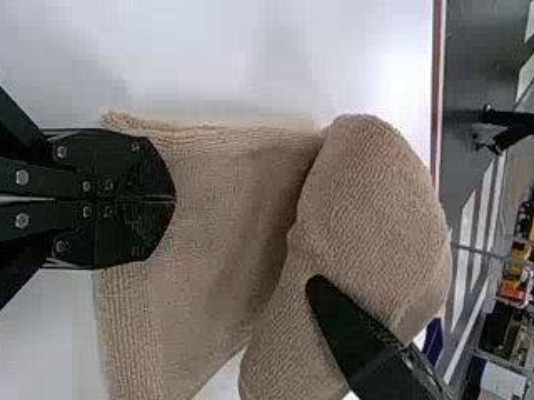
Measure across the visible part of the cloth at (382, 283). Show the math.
Physical size ≈ 8.5 cm
Endpoints: (289, 251), (440, 304)
Size in pixels = √((440 - 289)² + (304 - 251)²) = 160 px
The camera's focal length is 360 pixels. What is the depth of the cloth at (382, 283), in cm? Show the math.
Distance = focal length · physical size / size in pixels = 360 · 8.5 / 160 = 19.1 cm
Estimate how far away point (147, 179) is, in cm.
16.1
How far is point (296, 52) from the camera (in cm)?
26.2
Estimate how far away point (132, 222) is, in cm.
15.8
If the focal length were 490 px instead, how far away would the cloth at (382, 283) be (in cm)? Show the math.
Distance = focal length · physical size / size in pixels = 490 · 8.5 / 160 = 26.0 cm
